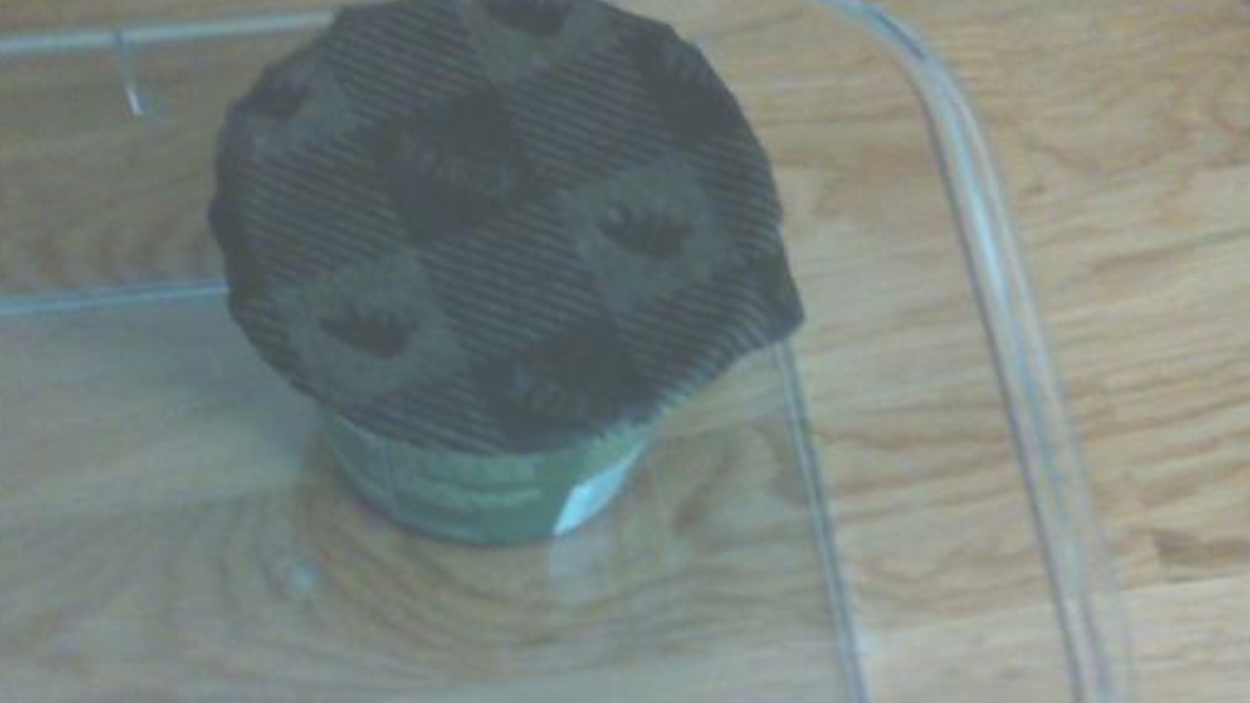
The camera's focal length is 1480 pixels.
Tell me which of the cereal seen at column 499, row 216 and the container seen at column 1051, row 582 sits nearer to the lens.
Closer: the cereal
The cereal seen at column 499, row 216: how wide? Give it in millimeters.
That'd be about 92 mm.
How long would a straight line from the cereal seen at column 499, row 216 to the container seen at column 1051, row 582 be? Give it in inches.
They're about 6.2 in apart.
